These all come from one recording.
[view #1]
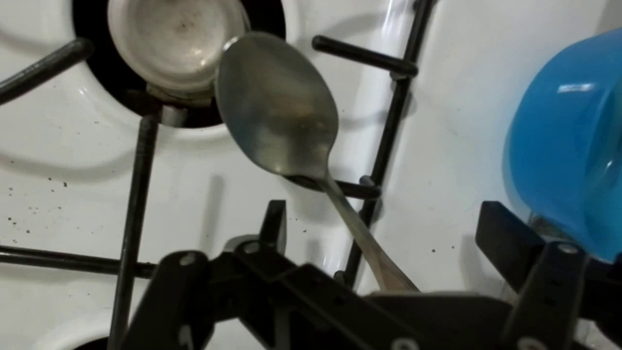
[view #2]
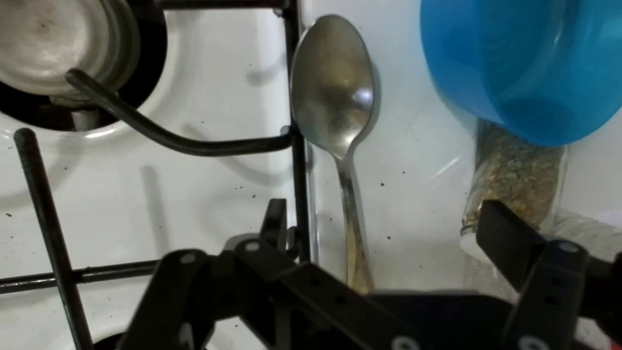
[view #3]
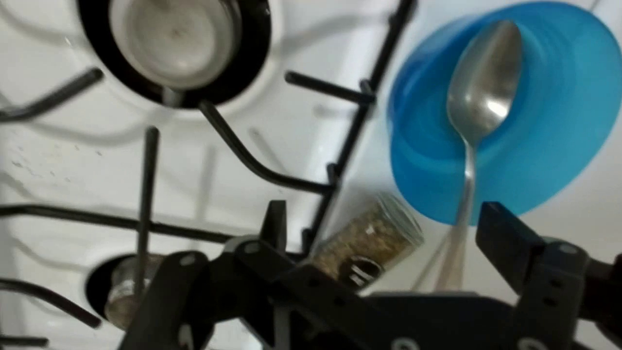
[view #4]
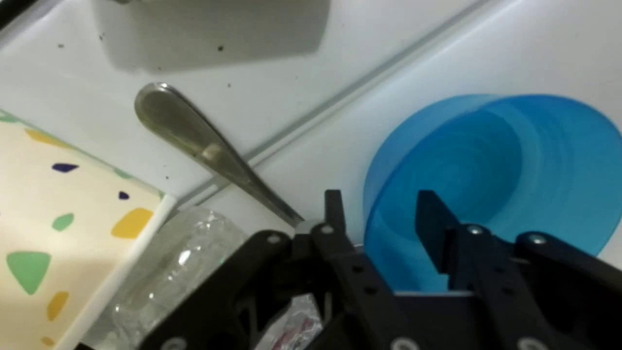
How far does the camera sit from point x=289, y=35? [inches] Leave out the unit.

6.5

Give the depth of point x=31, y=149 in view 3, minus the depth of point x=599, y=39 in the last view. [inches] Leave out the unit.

1.8

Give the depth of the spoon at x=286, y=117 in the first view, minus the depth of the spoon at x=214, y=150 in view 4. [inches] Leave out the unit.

-2.0

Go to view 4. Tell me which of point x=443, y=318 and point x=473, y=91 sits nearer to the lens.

point x=443, y=318

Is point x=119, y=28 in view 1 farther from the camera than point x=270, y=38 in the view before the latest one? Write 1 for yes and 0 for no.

0

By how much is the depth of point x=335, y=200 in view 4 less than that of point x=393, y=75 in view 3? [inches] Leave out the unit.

2.4

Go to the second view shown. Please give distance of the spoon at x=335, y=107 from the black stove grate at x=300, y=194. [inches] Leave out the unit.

2.1

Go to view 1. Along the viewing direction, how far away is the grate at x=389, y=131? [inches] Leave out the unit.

7.6

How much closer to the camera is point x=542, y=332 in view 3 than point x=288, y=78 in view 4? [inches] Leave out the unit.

4.0

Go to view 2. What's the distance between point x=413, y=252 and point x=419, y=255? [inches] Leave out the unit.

0.2

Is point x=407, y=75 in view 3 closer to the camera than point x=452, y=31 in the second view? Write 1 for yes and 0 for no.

0

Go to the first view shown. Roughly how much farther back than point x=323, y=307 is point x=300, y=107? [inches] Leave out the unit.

2.0

